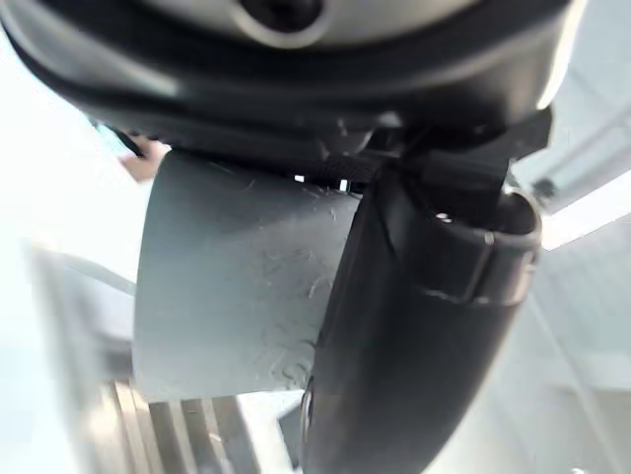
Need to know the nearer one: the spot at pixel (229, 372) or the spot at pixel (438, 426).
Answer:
spot at pixel (438, 426)
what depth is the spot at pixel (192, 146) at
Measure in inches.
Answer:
2.7
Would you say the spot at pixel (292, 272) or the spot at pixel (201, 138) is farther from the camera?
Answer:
spot at pixel (292, 272)
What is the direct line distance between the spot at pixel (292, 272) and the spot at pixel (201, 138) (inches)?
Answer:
1.6
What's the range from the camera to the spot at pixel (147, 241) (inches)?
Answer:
3.1
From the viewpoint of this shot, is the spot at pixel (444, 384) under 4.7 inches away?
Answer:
Yes
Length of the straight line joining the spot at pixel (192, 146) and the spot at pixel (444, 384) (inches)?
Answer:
3.0
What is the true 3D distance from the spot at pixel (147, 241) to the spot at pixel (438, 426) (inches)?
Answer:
3.3
